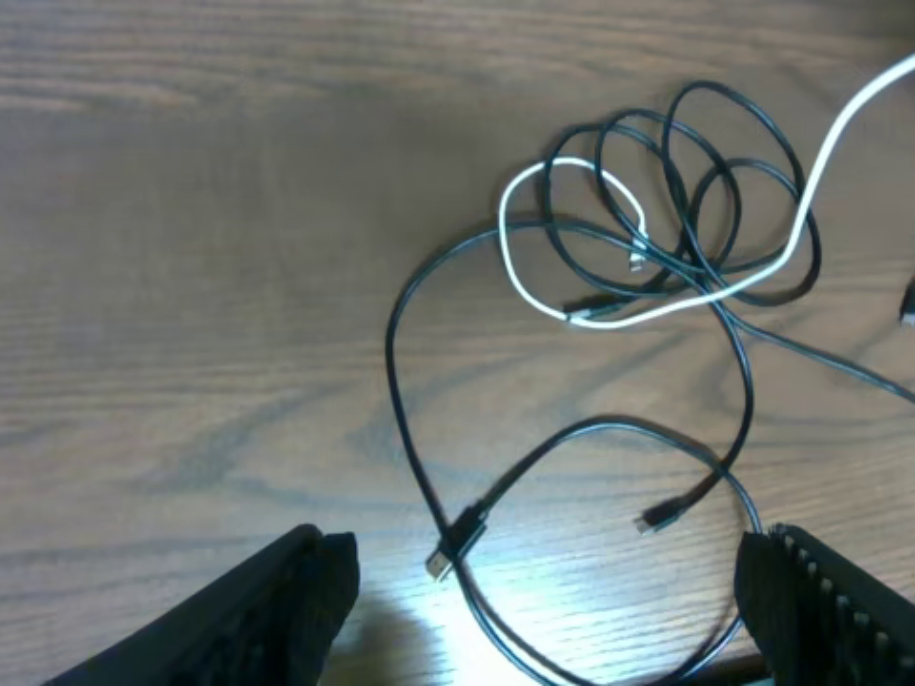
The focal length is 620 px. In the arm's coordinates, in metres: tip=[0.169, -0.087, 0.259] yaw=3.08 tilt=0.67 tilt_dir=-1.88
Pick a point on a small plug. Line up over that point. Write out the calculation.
Small plug: at (466, 530)
Going straight down, the gripper lands at: (457, 491)
Offset right in the picture ≈ 0.005 m
Offset up in the picture ≈ -0.022 m
Picture right, in the arm's axes = (cos(yaw), sin(yaw)) = (cos(3.08), sin(3.08)) = (-0.998, 0.062)
Picture up, in the arm's axes = (-sin(yaw), cos(yaw)) = (-0.062, -0.998)
Move = offset right · picture right + offset up · picture up = 0.005 · (-0.998, 0.062) + (-0.022) · (-0.062, -0.998) = (-0.004, 0.022) m
New position = tip + move = (0.169, -0.087) + (-0.004, 0.022) = (0.165, -0.065) m
Distance to move = √((-0.004)² + 0.022²) = 0.022 m
Lined up before moving (within 0.02 m)? 0.022 ≥ 0.02, so no
